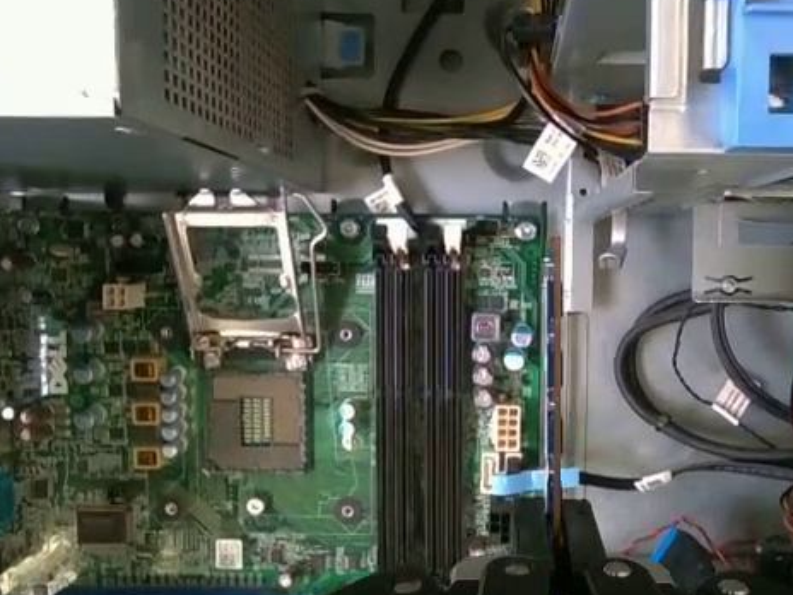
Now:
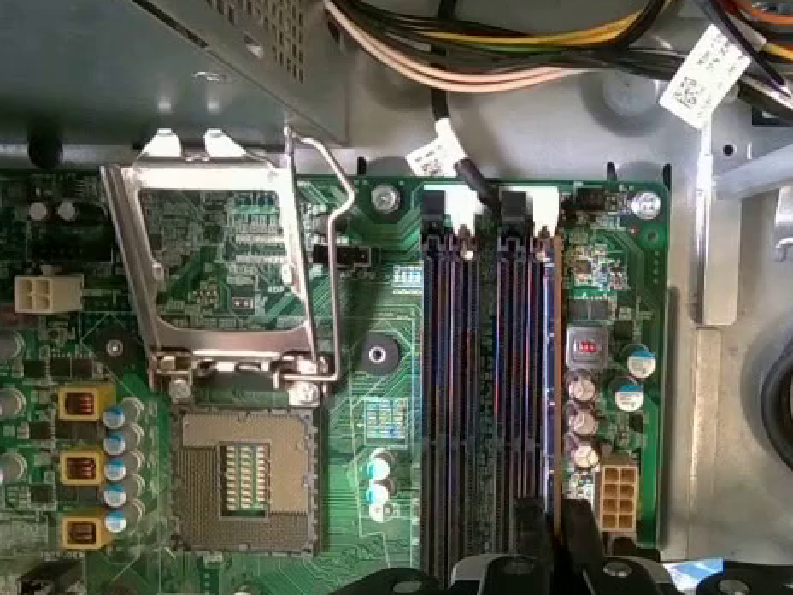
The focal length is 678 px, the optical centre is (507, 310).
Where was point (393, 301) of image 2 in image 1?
[356, 298]
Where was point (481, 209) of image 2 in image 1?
[413, 235]
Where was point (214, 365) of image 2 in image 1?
[235, 342]
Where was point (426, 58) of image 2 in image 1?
[375, 136]
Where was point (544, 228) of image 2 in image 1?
[452, 248]
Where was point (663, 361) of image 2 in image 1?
[543, 336]
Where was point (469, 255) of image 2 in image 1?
[405, 266]
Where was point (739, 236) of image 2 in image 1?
[592, 250]
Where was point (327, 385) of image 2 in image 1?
[312, 356]
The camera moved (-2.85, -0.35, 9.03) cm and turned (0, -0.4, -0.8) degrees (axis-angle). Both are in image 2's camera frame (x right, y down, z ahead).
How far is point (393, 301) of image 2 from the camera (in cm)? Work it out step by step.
Match in image 1: (356, 298)
Lens distortion: small
Without the rotation = (356, 298) rotated by (0, 0.4, 0.8) degrees = (361, 296)
Disparity in x = 361 - 393 = -32 px
Pixels from centre = 361 - 507 = -146 px
Depth = (focal length × move right - pixels from centre × move ahead) / disparity = (678 × (-2.85) - (-146) × 9.03) / (-32) = (-1932.3 - (-1318.38)) / (-32) = -613.92 / (-32) = 19.2 cm
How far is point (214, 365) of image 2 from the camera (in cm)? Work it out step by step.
Match in image 1: (235, 342)
Lens distortion: small
Without the rotation = (235, 342) rotated by (0, 0.4, 0.8) degrees = (240, 338)
Disparity in y = 338 - 365 = -27 px
Pixels from centre = 338 - 310 = 28 px
Depth = (focal length × move down - pixels from centre × move ahead) / disparity = (678 × (-0.35) - 28 × 9.03) / (-27) = (-237.3 - 252.84) / (-27) = -490.14 / (-27) = 18.2 cm
